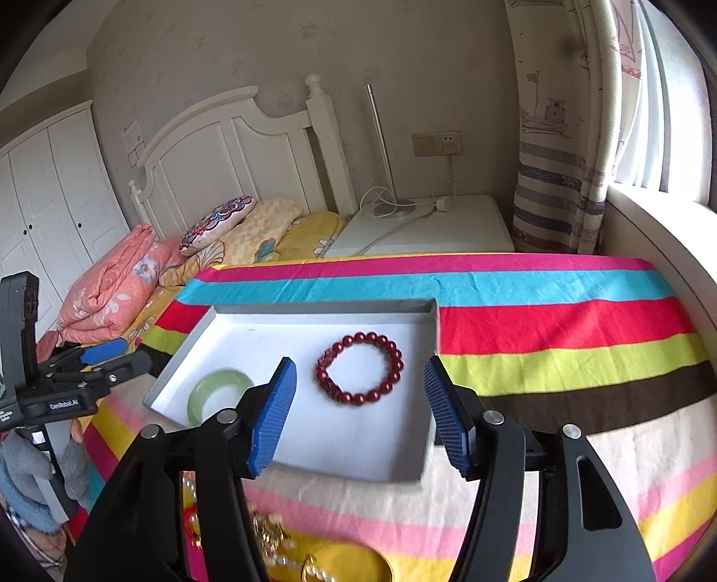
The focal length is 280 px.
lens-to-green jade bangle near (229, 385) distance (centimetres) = 25.1
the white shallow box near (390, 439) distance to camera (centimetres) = 18.2
